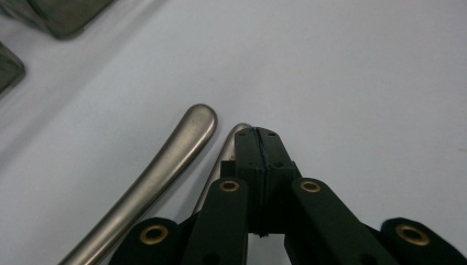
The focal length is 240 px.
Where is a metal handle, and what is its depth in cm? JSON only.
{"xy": [195, 129], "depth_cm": 12.3}
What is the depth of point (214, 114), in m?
0.129
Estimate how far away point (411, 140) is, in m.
0.128
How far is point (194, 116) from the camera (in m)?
0.127
